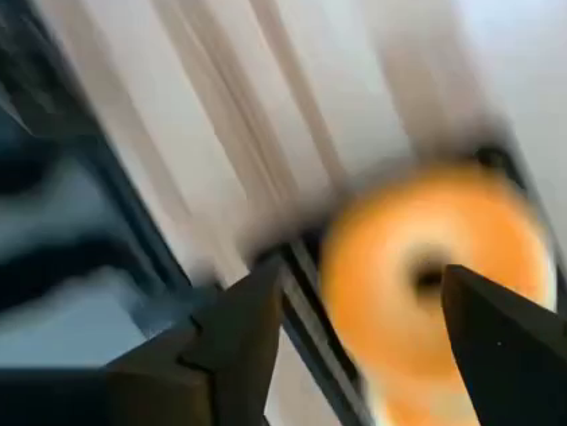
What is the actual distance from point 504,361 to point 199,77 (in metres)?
0.180

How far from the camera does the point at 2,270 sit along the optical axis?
0.264 meters

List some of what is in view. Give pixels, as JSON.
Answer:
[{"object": "donut", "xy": [379, 275]}]

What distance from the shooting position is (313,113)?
20.6 centimetres

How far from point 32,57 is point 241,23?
100mm

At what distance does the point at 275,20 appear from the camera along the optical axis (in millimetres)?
195

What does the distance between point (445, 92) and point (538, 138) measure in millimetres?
49

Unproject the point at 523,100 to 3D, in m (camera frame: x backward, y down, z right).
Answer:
(-0.188, -0.051, 0.109)

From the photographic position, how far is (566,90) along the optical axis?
0.184m

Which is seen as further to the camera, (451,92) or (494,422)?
(451,92)

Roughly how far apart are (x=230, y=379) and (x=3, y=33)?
208 millimetres

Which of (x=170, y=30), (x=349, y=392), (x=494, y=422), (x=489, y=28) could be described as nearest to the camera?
(x=494, y=422)

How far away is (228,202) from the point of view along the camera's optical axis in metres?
0.228

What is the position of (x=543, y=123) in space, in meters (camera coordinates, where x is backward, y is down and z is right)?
(-0.190, -0.041, 0.119)

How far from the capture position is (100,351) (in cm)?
27.3

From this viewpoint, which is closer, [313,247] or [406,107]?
[406,107]

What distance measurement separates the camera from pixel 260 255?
235 millimetres

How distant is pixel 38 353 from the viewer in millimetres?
282
